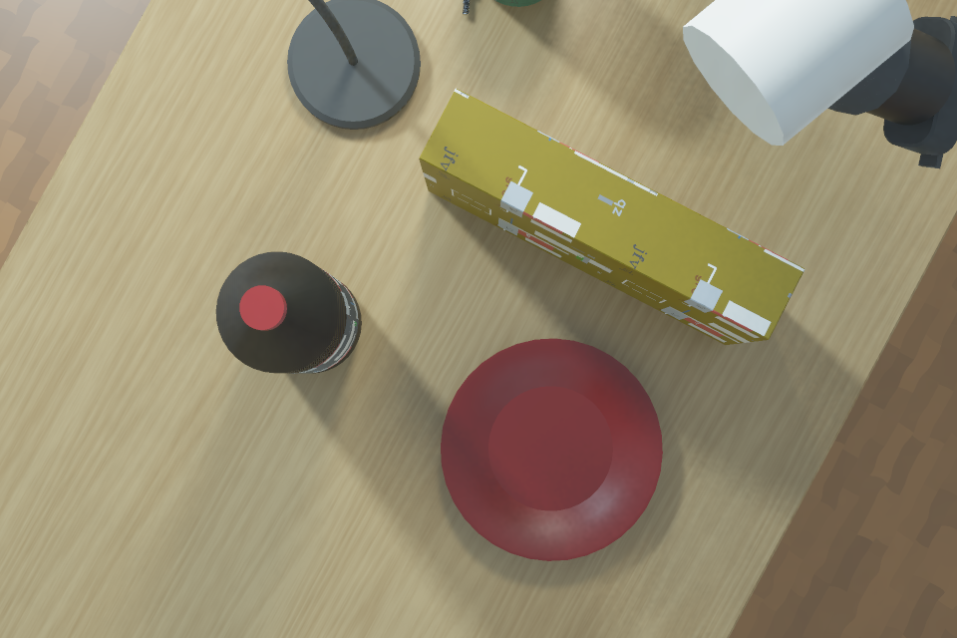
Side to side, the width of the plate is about 188 mm.
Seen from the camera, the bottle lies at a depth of 1092 mm.
